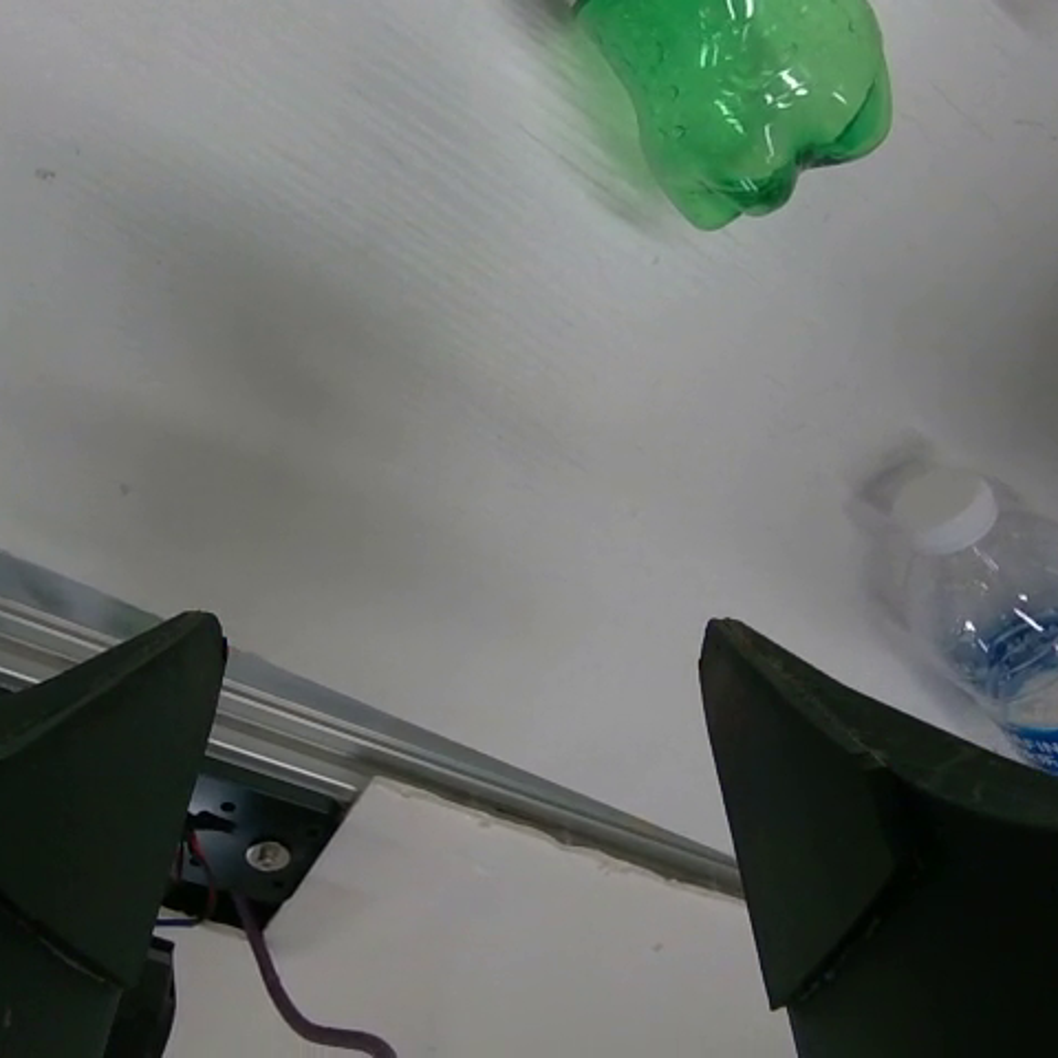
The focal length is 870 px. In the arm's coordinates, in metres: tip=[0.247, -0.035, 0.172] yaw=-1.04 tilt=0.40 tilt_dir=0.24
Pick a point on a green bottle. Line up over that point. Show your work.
Green bottle: at (752, 93)
Going straight down, the gripper lands at: (418, 352)
Gap right in the picture ~ 0.081 m
Gap up in the picture ~ 0.080 m
Picture right, in the arm's axes = (cos(yaw), sin(yaw)) = (cos(-1.04), sin(-1.04)) = (0.506, -0.862)
Picture up, in the arm's axes = (-sin(yaw), cos(yaw)) = (0.862, 0.506)
Move = gap right * picture right + gap up * picture up = 0.081 * (0.506, -0.862) + 0.080 * (0.862, 0.506) = (0.110, -0.029) m
New position = tip + move = (0.247, -0.035) + (0.110, -0.029) = (0.357, -0.064) m
Length of the move = sqrt(0.110**2 + (-0.029)**2) = 0.114 m
Already lined up (within 0.02 m)? 0.114 >= 0.02, so no
